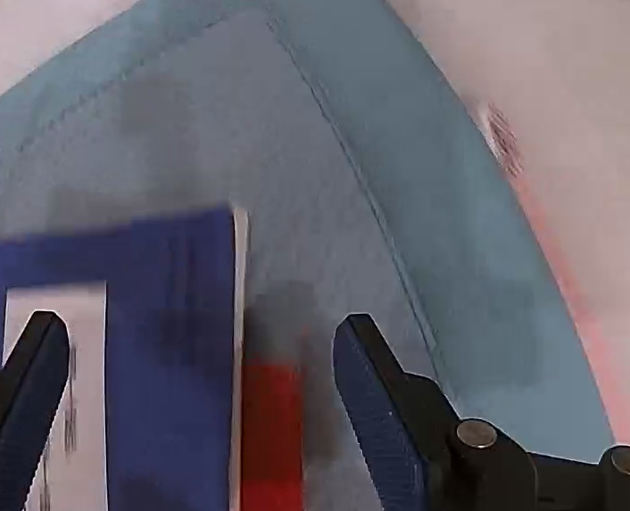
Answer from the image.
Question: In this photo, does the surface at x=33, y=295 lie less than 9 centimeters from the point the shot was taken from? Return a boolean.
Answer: False

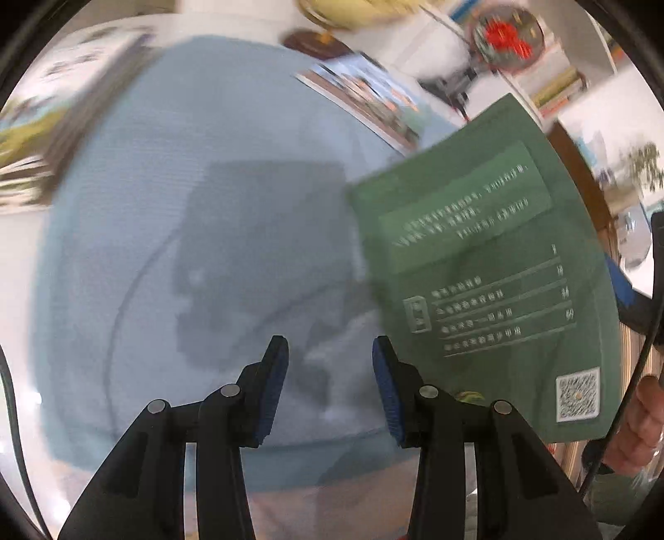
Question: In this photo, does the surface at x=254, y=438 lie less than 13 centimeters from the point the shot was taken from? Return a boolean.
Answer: True

